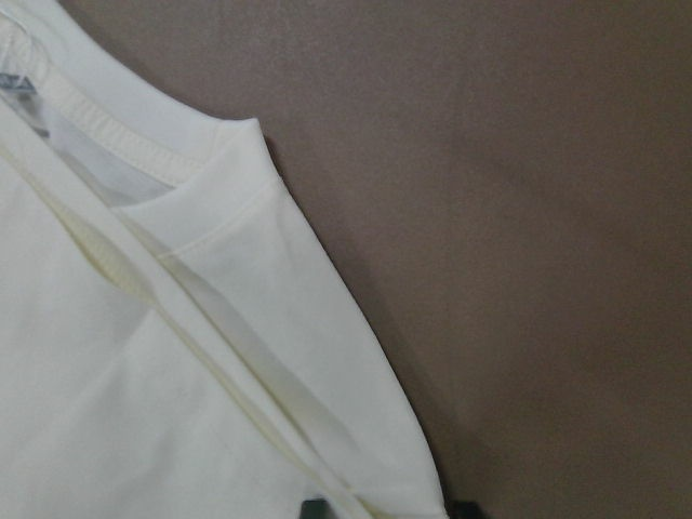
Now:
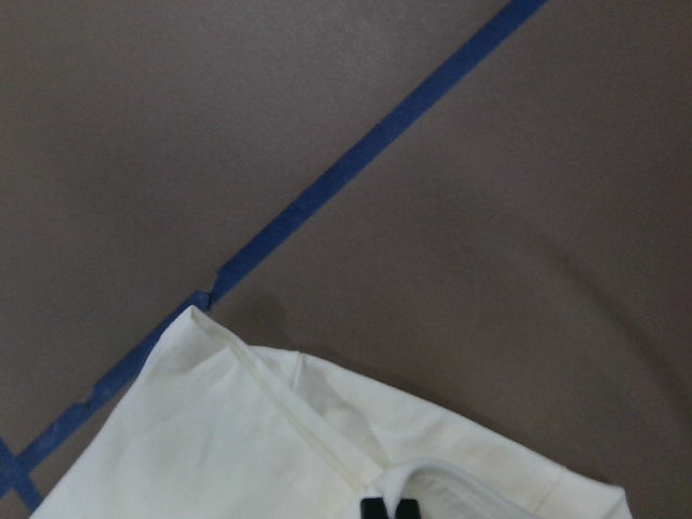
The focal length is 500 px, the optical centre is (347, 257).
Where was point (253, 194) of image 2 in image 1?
out of view
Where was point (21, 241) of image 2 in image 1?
out of view
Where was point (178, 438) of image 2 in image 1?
out of view
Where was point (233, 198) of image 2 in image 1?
out of view
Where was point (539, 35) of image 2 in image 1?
out of view
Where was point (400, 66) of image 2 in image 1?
out of view
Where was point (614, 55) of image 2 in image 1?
out of view
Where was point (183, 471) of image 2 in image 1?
out of view
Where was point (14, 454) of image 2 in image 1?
out of view
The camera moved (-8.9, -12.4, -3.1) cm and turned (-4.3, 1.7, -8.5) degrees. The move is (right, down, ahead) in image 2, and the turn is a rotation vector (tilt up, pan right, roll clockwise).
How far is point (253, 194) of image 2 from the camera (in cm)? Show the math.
Same point in image 1: out of view, so can't triangulate
Depth ≈ 21.8 cm
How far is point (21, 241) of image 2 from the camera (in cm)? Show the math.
Same point in image 1: out of view, so can't triangulate
Depth ≈ 23.5 cm
